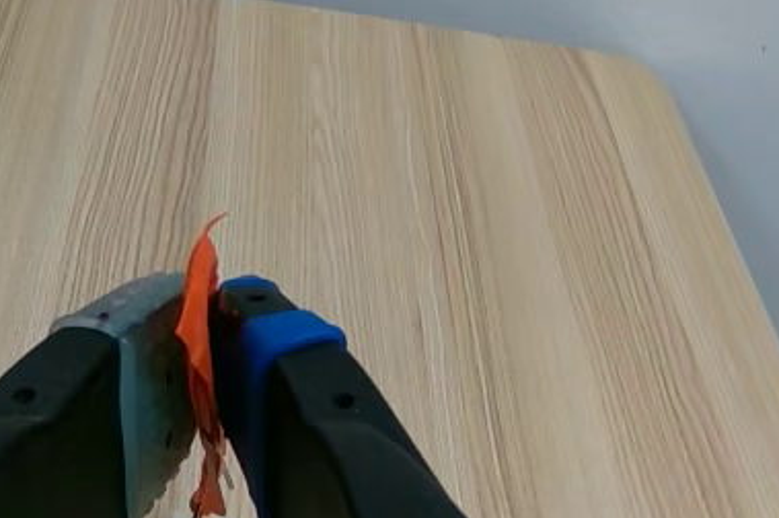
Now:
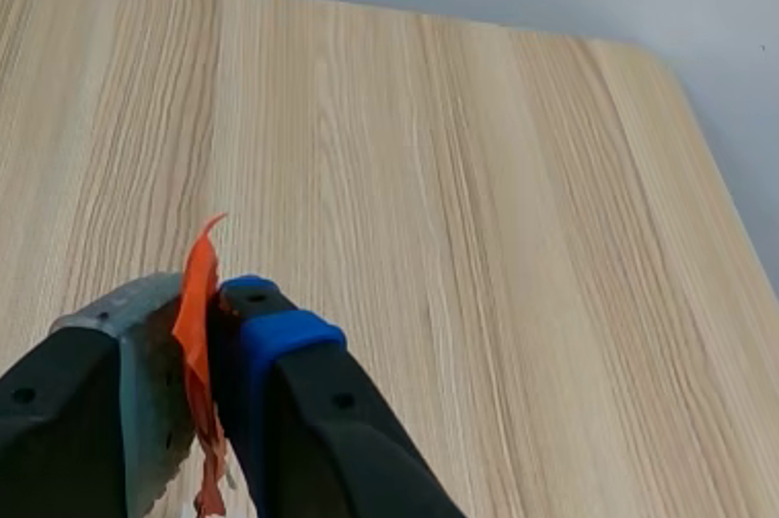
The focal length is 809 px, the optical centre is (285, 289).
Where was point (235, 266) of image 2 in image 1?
[231, 270]
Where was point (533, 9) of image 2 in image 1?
[527, 19]
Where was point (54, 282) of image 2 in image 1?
[48, 287]
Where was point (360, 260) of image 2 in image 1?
[353, 267]
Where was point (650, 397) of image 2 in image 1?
[639, 406]
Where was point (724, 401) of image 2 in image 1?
[712, 410]
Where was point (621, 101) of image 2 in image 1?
[613, 111]
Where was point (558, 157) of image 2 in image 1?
[550, 166]
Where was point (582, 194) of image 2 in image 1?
[574, 203]
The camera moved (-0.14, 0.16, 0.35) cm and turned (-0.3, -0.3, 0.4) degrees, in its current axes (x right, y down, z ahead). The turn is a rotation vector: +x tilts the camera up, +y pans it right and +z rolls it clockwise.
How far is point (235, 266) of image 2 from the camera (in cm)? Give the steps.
Match in image 1: (231, 270)
Lens distortion: small
Corrected for the turn = (231, 270) rotated by (0.3, 0.3, -0.4) degrees = (235, 266)
Shift in x = 235 - 235 = 0 px, too small to triangulate
Estimated depth: about 49.7 cm
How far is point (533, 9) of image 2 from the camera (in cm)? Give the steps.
Match in image 1: (527, 19)
Lens distortion: small
Corrected for the turn = (527, 19) rotated by (0.3, 0.3, -0.4) degrees = (530, 12)
Shift in x = 530 - 533 = -3 px, too small to triangulate
Estimated depth: about 73.7 cm
